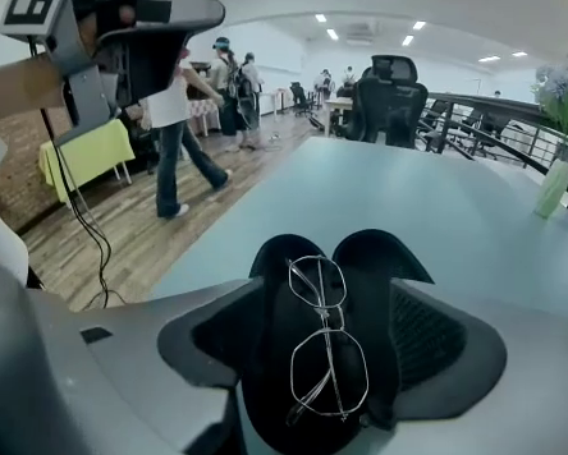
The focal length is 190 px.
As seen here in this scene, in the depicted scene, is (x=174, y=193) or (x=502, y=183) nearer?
(x=502, y=183)

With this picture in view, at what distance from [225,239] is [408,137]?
1.163 m

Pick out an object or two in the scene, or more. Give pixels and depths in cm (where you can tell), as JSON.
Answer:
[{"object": "light blue bench", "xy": [427, 198], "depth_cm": 28.0}, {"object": "glasses case", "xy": [274, 403]}, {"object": "wire-framed glasses", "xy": [329, 357]}]

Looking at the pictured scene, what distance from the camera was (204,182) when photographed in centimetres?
173.3

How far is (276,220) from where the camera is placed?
0.894ft

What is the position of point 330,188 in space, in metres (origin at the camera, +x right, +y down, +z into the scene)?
(0.081, -0.068, 0.328)

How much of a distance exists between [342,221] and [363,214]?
3.9 centimetres

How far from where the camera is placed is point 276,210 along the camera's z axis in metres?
0.290

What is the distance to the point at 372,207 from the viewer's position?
0.909 feet

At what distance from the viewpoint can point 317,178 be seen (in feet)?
1.171

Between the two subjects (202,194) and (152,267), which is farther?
(202,194)

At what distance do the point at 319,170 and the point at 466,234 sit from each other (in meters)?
0.291

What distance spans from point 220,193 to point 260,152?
0.868 meters

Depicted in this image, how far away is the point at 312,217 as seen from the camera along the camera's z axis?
0.270m

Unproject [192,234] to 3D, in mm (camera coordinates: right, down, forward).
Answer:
(-578, 55, 1228)

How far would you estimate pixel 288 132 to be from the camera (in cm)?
267.6

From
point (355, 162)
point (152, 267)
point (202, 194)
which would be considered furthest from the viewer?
point (202, 194)

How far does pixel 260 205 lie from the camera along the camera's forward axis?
302 millimetres
